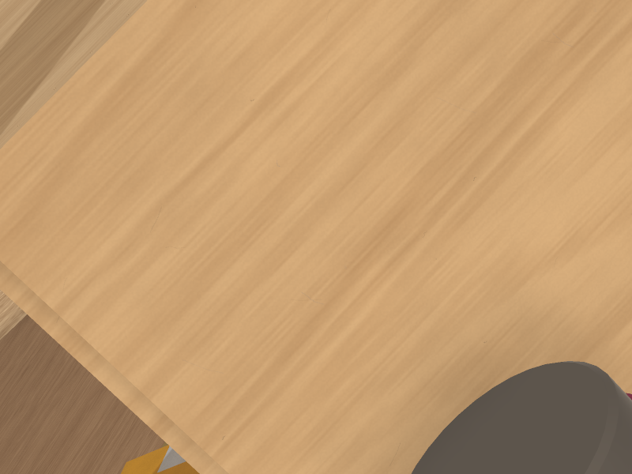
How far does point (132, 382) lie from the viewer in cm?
58.7

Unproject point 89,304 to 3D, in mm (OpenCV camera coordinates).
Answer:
(-64, 19, 578)

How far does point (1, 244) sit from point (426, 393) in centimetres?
13.7

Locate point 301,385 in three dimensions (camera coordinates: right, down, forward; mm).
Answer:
(-4, 44, 603)

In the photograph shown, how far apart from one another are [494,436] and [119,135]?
0.13 metres

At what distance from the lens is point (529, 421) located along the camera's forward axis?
0.57 m

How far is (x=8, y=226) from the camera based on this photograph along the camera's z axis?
56.6 cm

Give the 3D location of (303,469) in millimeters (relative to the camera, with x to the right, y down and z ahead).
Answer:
(-4, 69, 609)

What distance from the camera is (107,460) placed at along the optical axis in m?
3.55

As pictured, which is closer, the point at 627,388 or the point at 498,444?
the point at 498,444

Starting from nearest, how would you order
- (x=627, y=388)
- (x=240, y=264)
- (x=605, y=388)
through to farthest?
(x=605, y=388) < (x=240, y=264) < (x=627, y=388)

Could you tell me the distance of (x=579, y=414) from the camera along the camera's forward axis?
0.55 m

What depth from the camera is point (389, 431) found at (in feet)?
2.02

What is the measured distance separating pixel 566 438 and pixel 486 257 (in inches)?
3.20

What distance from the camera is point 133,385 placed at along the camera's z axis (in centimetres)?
59.1

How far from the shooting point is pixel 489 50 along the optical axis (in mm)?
598

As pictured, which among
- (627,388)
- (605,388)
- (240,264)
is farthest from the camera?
(627,388)

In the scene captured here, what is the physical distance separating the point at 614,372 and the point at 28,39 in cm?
20.7

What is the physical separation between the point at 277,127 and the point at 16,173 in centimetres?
7.5

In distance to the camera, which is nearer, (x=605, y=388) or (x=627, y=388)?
(x=605, y=388)

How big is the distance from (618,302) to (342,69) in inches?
4.62

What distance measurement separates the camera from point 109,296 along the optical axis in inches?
22.79
